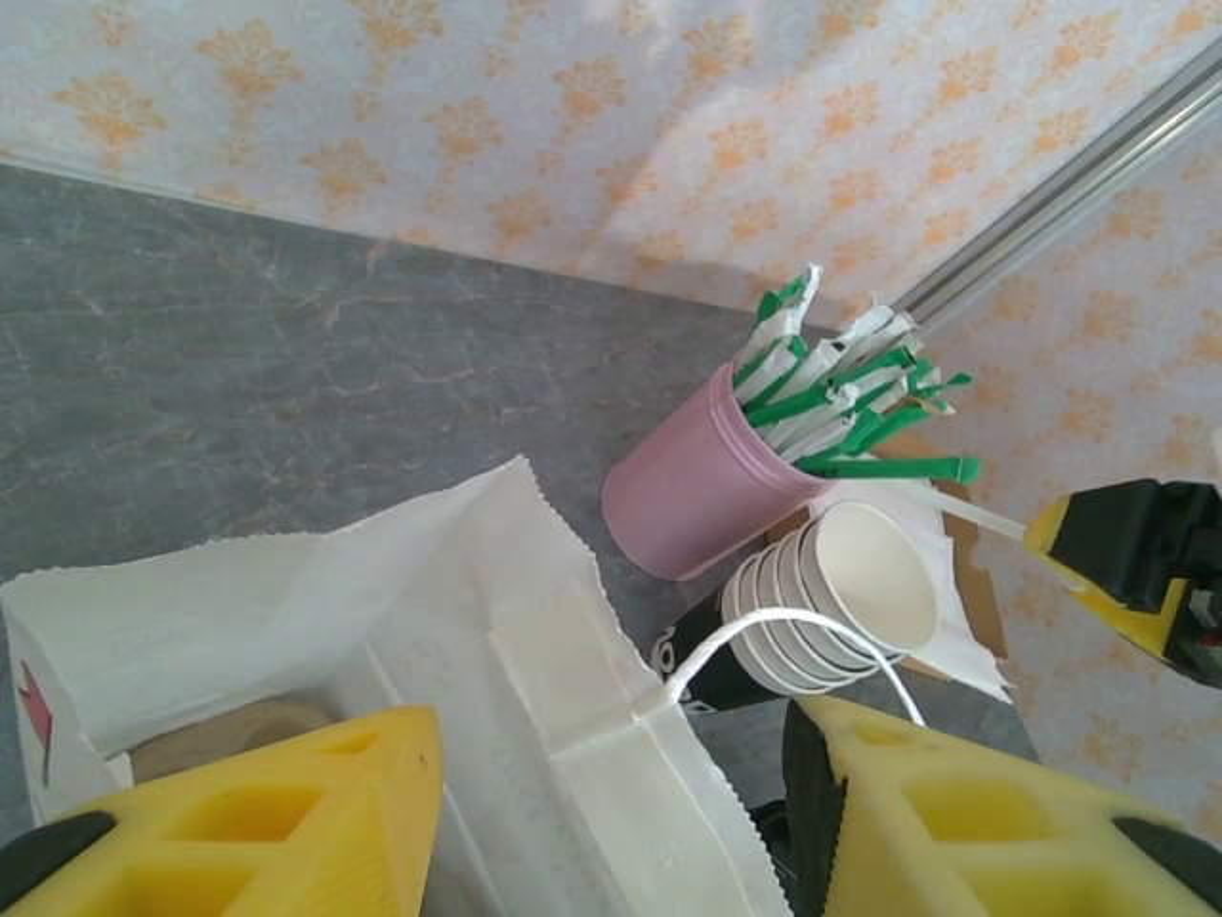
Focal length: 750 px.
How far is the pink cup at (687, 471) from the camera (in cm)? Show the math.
Real size ≈ 9.7 cm
Edge pixels: (655, 430), (744, 542)
Apparent size = √((744 - 655)² + (542 - 430)²) = 143 px
Depth = focal length × real size / apparent size = 750 × 9.7 / 143 = 50.9 cm
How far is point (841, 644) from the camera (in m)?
0.38
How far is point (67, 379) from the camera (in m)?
0.41
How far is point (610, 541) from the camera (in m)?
0.55
